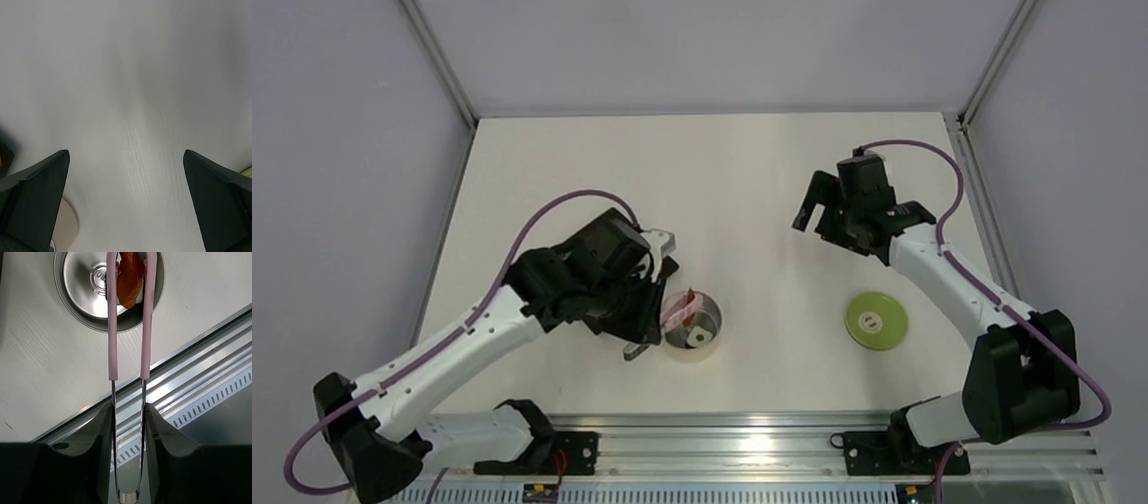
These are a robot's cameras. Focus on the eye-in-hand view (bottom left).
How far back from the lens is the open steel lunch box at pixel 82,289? 26.1 cm
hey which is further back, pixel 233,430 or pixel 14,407 pixel 233,430
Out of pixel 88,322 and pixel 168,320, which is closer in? pixel 88,322
